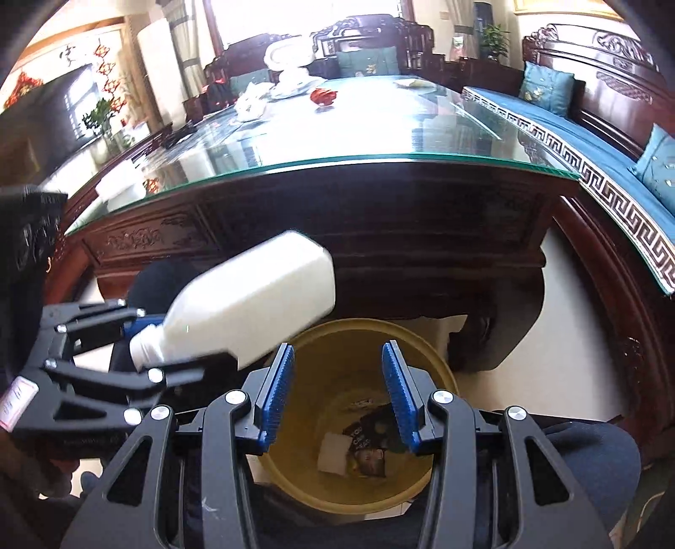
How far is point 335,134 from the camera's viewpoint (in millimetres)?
287

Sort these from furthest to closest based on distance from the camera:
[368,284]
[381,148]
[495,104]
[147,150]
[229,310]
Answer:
1. [147,150]
2. [495,104]
3. [368,284]
4. [381,148]
5. [229,310]

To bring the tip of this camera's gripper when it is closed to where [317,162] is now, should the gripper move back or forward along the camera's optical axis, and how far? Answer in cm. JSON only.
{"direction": "forward", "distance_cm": 11.0}

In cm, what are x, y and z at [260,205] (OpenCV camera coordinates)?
(-9.0, -9.3, 29.3)

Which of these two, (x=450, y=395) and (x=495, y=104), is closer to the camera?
(x=450, y=395)

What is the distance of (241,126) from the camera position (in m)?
0.459

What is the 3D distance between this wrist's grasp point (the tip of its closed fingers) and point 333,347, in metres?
0.297

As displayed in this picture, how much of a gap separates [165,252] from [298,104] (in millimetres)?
457

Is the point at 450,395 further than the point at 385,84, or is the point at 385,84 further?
the point at 385,84

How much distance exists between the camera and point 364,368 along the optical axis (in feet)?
1.550

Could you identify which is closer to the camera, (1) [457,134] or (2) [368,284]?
(1) [457,134]

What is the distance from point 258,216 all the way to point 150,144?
2.046m

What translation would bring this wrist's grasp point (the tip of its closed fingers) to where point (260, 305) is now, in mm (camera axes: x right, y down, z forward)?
(-42, -24, 9)

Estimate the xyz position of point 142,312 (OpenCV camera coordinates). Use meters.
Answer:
(-0.134, 0.020, 0.142)

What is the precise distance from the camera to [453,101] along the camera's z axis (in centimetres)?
41.5

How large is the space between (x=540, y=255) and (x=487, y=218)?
120 mm

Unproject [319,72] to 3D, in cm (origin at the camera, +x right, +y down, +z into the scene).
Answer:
(-12.4, -159.4, 148.1)

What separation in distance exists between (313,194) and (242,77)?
2524 millimetres

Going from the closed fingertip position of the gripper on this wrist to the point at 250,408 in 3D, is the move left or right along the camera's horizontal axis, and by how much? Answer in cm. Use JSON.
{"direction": "left", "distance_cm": 2.9}

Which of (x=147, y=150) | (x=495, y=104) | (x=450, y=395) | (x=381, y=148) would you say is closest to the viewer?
(x=450, y=395)

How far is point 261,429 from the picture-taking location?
69 millimetres

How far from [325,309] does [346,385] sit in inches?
16.18

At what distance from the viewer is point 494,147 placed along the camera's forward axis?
225 mm

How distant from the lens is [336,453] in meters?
0.456

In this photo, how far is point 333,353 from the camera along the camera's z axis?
1.404ft

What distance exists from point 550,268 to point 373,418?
0.788m

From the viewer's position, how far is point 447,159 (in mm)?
212
